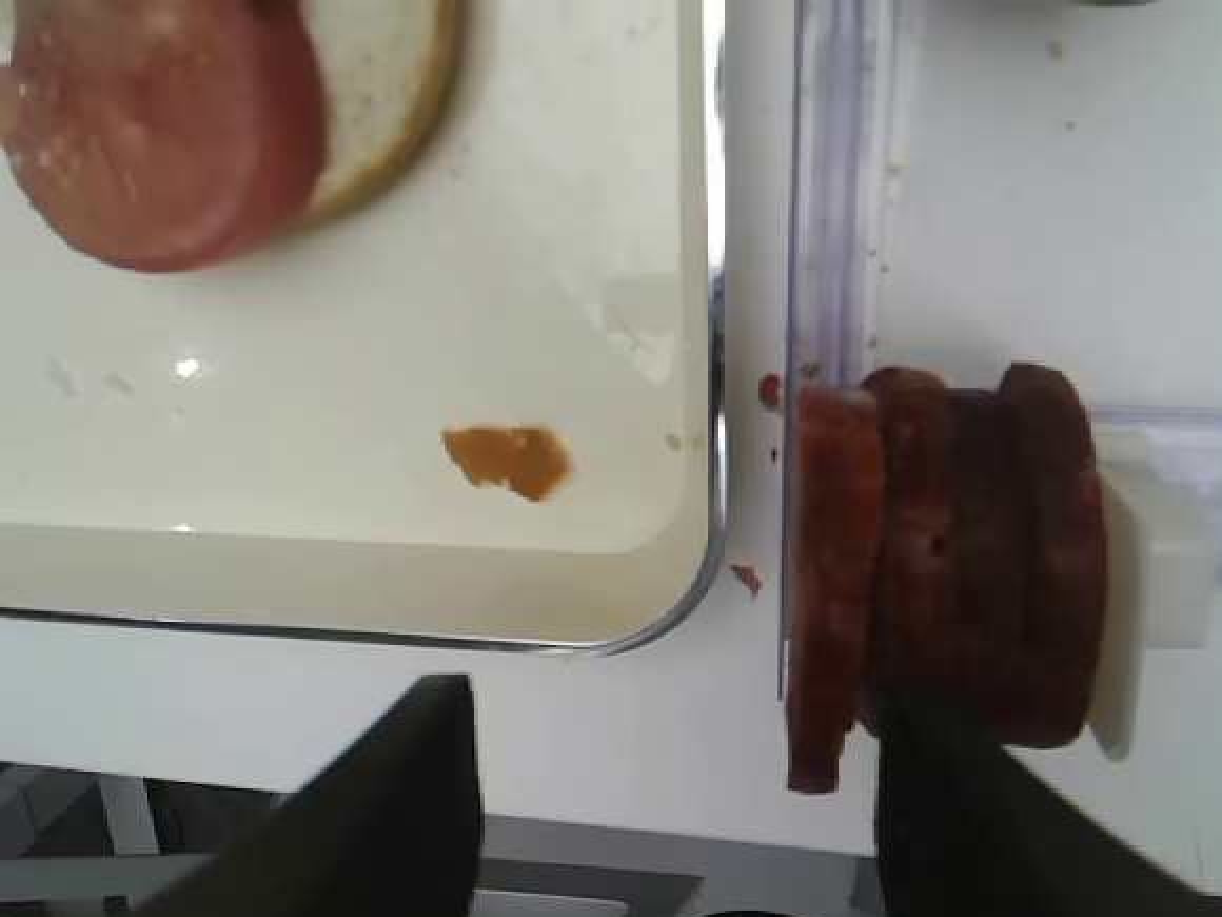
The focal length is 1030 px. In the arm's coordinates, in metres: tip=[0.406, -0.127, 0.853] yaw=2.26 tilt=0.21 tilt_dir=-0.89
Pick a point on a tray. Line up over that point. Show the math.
Tray: at (222, 454)
Going straight down, the gripper lands at: (766, 440)
Offset right in the image ≈ -0.118 m
Offset up in the image ≈ -0.011 m
Image right, in the arm's axes = (cos(yaw), sin(yaw)) = (cos(2.26), sin(2.26)) = (-0.636, 0.772)
Image up, in the arm's axes = (-sin(yaw), cos(yaw)) = (-0.772, -0.636)
Move = offset right * image right + offset up * image up = -0.118 * (-0.636, 0.772) + (-0.011) * (-0.772, -0.636) = (0.084, -0.084) m
Target = tip + move = (0.406, -0.127) + (0.084, -0.084) = (0.490, -0.211) m
Length of the move = sqrt(0.084^2 + (-0.084)^2) = 0.119 m
Lined up before the move (within 0.02 m)? 0.119 >= 0.02, so no
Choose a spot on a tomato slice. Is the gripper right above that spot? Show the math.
Tomato slice: at (165, 121)
Going straight down, the gripper lands at: (766, 440)
Offset right in the image ≈ -0.101 m
Offset up in the image ≈ 0.058 m
Image right, in the arm's axes = (cos(yaw), sin(yaw)) = (cos(2.26), sin(2.26)) = (-0.636, 0.772)
Image up, in the arm's axes = (-sin(yaw), cos(yaw)) = (-0.772, -0.636)
Move = offset right * image right + offset up * image up = -0.101 * (-0.636, 0.772) + 0.058 * (-0.772, -0.636) = (0.019, -0.115) m
Target = tip + move = (0.406, -0.127) + (0.019, -0.115) = (0.425, -0.242) m
Length of the move = sqrt(0.019^2 + (-0.115)^2) = 0.117 m
Lined up (within 0.02 m)? 0.117 >= 0.02, so no
